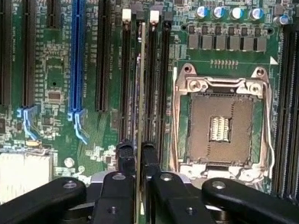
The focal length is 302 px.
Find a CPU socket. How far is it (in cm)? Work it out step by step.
Pixel: (219, 125)
Endpoints: (173, 121), (270, 125)
Size in pixels = √((270 − 173)² + (125 − 121)²) = 97 px
Actual size ≈ 7.6 cm
Depth = focal length × actual size ÷ size in pixels = 302 × 7.6 ÷ 97 = 23.7 cm
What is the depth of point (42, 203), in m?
0.090
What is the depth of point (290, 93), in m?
0.233
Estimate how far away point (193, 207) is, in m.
0.087
